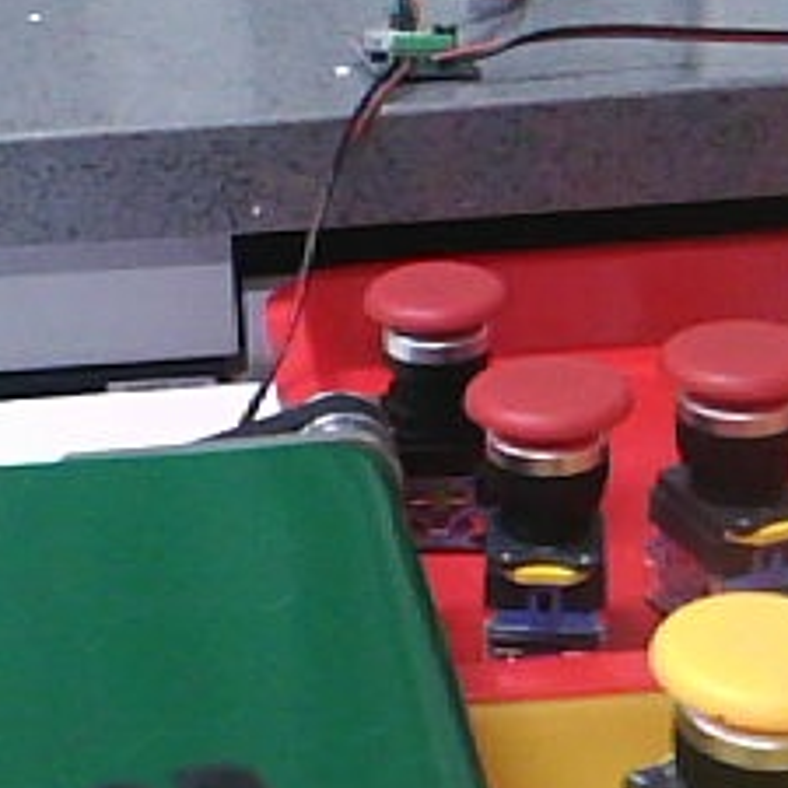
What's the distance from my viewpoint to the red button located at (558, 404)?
Roughly 0.393 m
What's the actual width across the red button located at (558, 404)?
Roughly 0.036 m
